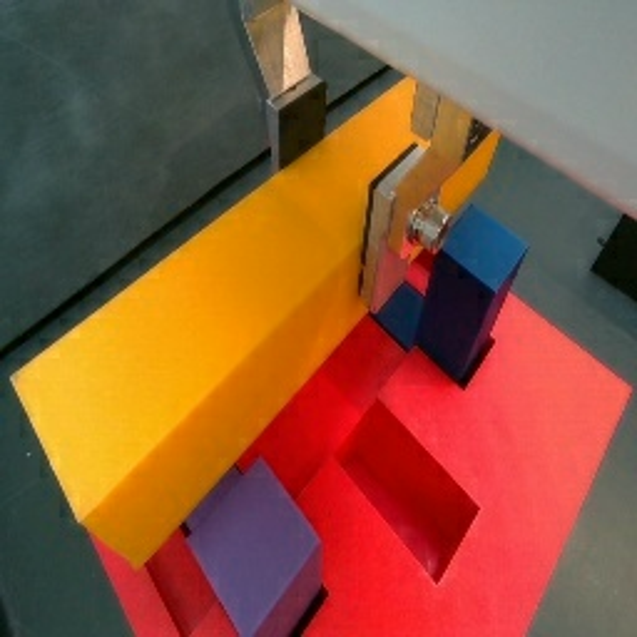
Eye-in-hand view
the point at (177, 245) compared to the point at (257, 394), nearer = The point at (257, 394)
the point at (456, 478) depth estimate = 18.2 cm
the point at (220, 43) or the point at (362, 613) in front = The point at (362, 613)
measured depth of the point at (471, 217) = 17.9 cm
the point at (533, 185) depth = 36.1 cm
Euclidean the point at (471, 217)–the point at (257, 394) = 12.2 cm
